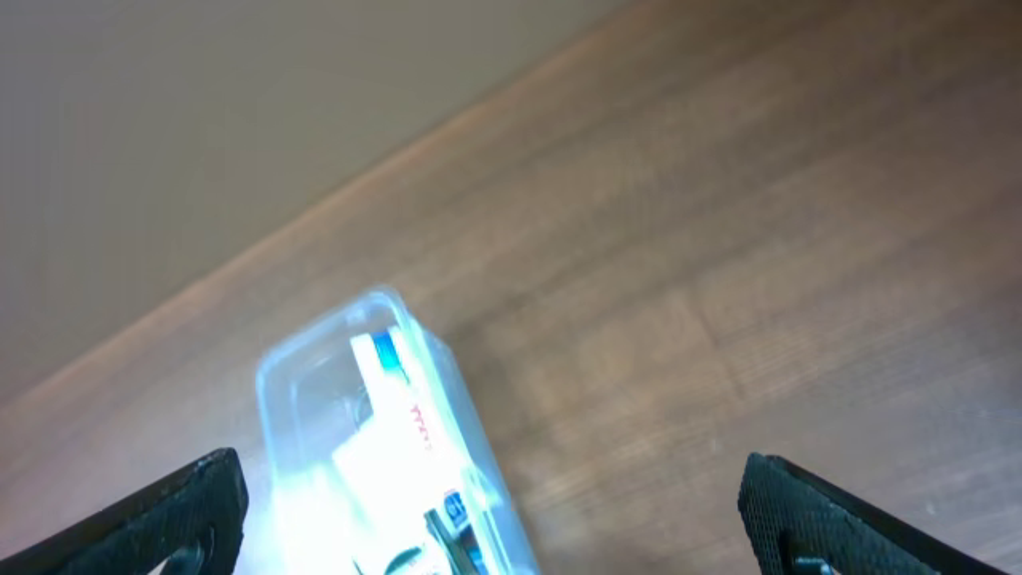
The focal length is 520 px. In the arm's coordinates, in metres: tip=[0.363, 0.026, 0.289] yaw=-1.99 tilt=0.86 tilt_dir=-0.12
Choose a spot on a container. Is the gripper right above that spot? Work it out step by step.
Container: pixel (392, 500)
Spot straight below the gripper: (650, 490)
Gap right in the image ~ -0.172 m
Gap up in the image ~ -0.008 m
Image right, in the arm's axes = (cos(yaw), sin(yaw)) = (cos(-1.99), sin(-1.99)) = (-0.407, -0.913)
Image up, in the arm's axes = (-sin(yaw), cos(yaw)) = (0.913, -0.407)
Move = gap right * image right + gap up * image up = -0.172 * (-0.407, -0.913) + (-0.008) * (0.913, -0.407) = (0.063, 0.160) m
Target = tip + move = (0.363, 0.026) + (0.063, 0.160) = (0.426, 0.186) m
Distance to move = sqrt(0.063**2 + 0.160**2) = 0.172 m
Lined up (within 0.02 m)? 0.172 >= 0.02, so no
